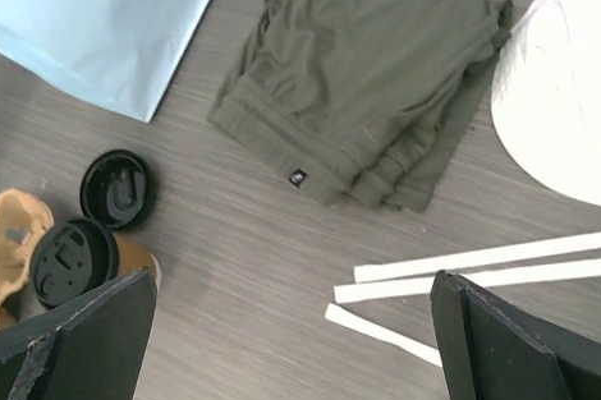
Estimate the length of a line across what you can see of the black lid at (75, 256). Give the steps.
Physical span ≈ 8.2 cm
Endpoints: (31, 279), (113, 237)
Span in pixels = √((113 - 31)² + (279 - 237)²) = 92 px
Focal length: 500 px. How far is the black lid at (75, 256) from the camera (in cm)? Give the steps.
Distance = focal length · physical span / span in pixels = 500 · 8.2 / 92 = 44.6 cm
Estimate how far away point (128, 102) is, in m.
0.511
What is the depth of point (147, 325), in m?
0.146
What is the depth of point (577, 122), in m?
0.387
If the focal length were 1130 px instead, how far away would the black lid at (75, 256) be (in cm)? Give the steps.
Distance = focal length · physical span / span in pixels = 1130 · 8.2 / 92 = 100.7 cm
